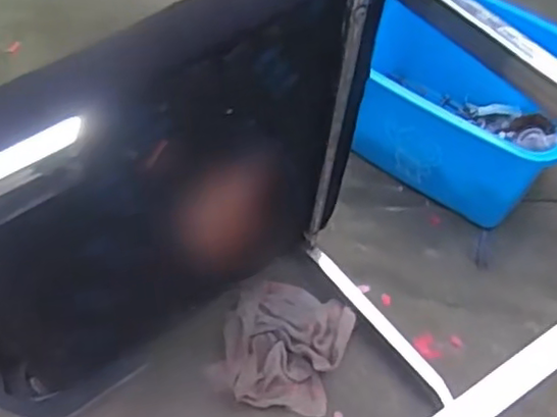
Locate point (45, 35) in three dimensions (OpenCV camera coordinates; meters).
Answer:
(-0.445, -0.328, 1.263)

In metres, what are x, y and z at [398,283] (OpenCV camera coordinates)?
(0.185, 0.119, 1.014)

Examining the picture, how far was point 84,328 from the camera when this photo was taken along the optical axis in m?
0.75

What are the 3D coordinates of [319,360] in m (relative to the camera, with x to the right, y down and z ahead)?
(0.056, 0.210, 0.891)

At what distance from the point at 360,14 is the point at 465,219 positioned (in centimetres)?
53.0

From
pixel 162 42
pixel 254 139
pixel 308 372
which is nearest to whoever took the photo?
pixel 162 42

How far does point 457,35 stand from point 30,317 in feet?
1.61

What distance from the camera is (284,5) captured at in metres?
0.56

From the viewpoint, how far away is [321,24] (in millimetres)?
620

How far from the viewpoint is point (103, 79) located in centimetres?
50.5

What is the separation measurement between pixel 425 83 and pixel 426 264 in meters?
0.36

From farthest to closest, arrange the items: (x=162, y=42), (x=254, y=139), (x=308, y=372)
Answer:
(x=308, y=372) → (x=254, y=139) → (x=162, y=42)

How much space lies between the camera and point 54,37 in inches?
49.91

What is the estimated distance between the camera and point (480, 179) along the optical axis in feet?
3.28

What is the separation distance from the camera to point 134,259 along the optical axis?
70.7 cm

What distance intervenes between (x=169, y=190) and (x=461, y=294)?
0.54 m

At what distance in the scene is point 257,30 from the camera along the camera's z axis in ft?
1.80

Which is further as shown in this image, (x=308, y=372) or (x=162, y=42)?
(x=308, y=372)

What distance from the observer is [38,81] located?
495 millimetres

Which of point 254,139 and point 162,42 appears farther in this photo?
point 254,139

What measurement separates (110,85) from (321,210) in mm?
439

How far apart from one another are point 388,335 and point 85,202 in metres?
0.51
